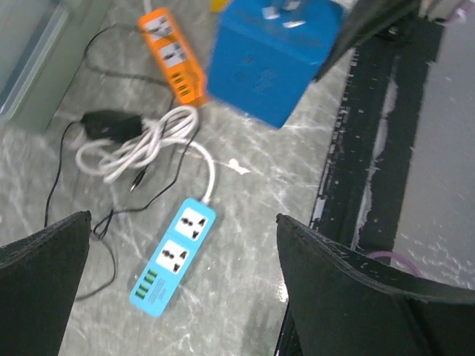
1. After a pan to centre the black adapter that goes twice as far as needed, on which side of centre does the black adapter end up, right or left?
right
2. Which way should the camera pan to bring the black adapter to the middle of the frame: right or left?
left
